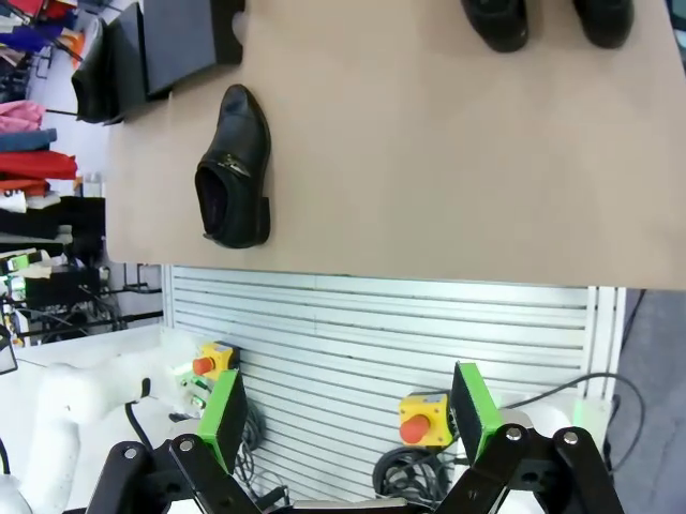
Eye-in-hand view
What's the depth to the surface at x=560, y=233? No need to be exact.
That's 39 cm.
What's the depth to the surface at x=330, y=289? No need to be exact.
That's 71 cm.
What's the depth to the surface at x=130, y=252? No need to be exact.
That's 84 cm.
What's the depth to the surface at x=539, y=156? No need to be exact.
That's 39 cm.
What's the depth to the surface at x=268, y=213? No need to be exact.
That's 59 cm.
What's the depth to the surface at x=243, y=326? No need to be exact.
That's 84 cm.
